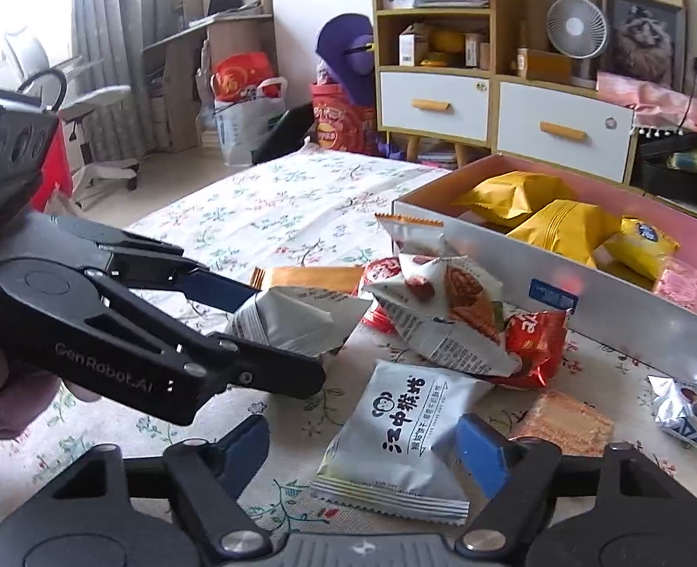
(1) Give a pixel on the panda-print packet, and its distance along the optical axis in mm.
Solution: 398,437, 154 millimeters
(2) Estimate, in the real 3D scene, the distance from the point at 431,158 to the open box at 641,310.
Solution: 1158 millimeters
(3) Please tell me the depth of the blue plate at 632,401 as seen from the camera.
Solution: no blue plate in view
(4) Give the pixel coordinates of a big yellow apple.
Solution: not in the image
